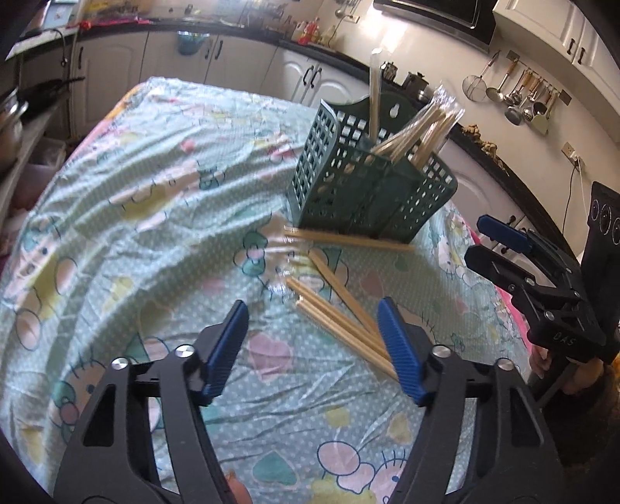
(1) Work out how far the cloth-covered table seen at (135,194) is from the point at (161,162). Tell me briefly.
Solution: 2.6 inches
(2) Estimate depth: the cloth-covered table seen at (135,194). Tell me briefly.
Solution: 7.4 inches or so.
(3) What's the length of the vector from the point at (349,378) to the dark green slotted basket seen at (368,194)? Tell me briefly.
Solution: 6.9 inches or so.
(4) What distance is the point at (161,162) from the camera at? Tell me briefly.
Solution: About 9.1 inches from the camera.
